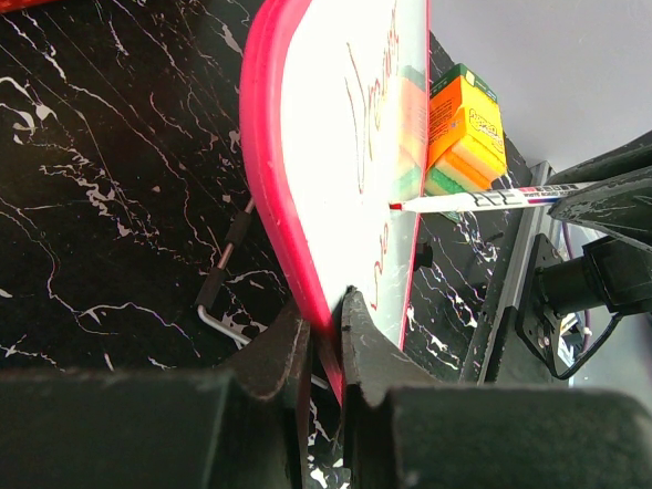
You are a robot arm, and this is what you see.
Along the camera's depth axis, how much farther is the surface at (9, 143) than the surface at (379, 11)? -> 6.3 cm
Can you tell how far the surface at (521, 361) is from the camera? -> 45.9 cm
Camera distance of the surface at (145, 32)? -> 31.3 cm
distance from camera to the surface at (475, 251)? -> 49.1 cm
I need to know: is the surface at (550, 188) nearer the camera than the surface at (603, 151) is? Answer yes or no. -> Yes
